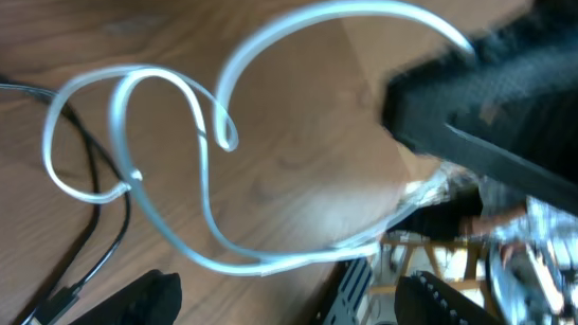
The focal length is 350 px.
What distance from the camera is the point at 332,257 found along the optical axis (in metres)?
0.545

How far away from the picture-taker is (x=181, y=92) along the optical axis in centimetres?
40.4

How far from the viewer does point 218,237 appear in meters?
0.394

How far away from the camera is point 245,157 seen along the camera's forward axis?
1.498 feet

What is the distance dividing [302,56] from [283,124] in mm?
160

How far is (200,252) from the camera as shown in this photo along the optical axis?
372mm

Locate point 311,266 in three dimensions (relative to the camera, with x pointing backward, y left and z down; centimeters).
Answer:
(-50.6, -3.4, 15.3)

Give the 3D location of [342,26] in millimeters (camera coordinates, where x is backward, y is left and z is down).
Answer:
(-776, -120, -304)

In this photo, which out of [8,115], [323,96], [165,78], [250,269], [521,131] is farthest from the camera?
[323,96]

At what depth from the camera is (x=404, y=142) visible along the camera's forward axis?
0.093 metres

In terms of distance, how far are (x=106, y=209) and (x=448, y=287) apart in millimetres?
308

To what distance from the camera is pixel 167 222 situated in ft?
1.153

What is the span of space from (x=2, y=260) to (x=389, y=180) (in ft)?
2.242

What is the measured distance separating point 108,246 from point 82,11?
22.9 cm

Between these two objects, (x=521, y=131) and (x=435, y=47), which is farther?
(x=435, y=47)

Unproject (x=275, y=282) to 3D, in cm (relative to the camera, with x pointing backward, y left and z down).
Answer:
(-44.4, 1.7, 15.5)

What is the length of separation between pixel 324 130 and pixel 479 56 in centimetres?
53.3

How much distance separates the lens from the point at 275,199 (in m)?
0.482

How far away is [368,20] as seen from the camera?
29.58 inches

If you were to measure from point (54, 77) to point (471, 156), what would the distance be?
0.340m

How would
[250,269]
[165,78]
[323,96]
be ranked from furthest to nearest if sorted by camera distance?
[323,96], [250,269], [165,78]

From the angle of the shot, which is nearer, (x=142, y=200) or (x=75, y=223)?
(x=75, y=223)

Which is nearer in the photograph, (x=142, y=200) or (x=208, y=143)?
(x=142, y=200)
